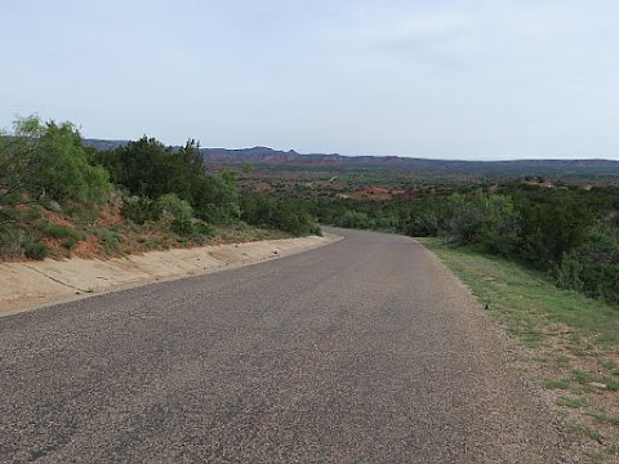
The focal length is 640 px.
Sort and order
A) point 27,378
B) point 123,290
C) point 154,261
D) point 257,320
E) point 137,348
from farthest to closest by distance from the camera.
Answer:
point 154,261, point 123,290, point 257,320, point 137,348, point 27,378

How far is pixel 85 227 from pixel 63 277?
5414 millimetres

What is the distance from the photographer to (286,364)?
26.5 ft

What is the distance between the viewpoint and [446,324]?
1207 centimetres

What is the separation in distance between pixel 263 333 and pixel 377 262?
60.0 ft

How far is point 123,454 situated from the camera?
495cm

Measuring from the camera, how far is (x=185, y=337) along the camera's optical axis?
9464 mm

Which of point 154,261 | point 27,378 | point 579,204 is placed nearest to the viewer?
point 27,378

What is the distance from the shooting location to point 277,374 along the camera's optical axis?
24.7 feet

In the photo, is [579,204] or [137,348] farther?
[579,204]

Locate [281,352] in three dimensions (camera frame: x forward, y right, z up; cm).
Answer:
(874, -38, -165)

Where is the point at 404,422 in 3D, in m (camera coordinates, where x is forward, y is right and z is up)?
(5.98, 0.89, -1.78)

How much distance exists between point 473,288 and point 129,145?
21996 mm

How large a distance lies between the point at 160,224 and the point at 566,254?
20361 millimetres

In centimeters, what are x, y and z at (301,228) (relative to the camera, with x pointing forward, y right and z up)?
(4960, -65, 25)

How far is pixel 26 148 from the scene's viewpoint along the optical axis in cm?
1747

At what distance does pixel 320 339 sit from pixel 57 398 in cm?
446

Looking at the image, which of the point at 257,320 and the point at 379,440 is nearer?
the point at 379,440

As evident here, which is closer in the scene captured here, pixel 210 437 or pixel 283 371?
pixel 210 437

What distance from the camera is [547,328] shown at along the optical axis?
1227 centimetres

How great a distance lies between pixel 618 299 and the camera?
24.1 m

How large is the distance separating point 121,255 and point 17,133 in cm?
455

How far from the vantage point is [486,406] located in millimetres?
6677
